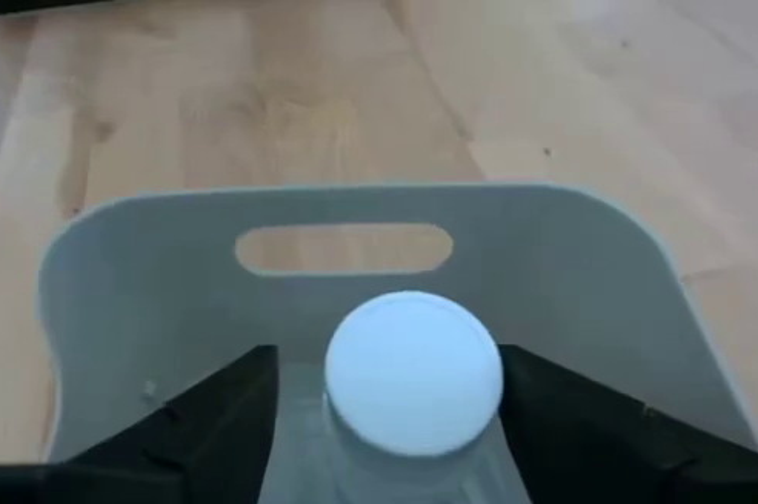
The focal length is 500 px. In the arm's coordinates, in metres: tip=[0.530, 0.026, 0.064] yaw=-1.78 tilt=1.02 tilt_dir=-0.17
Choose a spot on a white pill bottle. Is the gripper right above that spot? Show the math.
White pill bottle: pixel (414, 386)
Where the gripper would land: (384, 362)
Error right in the image ≈ 0.005 m
Error up in the image ≈ -0.011 m
Image right, in the arm's axes = (cos(yaw), sin(yaw)) = (cos(-1.78), sin(-1.78)) = (-0.208, -0.978)
Image up, in the arm's axes = (-sin(yaw), cos(yaw)) = (0.978, -0.208)
Move = error right × image right + error up × image up = 0.005 × (-0.208, -0.978) + (-0.011) × (0.978, -0.208) = (-0.012, -0.003) m
Target = tip + move = (0.530, 0.026) + (-0.012, -0.003) = (0.518, 0.023) m
Distance to move = √((-0.012)² + (-0.003)²) = 0.012 m
Lined up (within 0.02 m)? 0.012 < 0.02, so yes
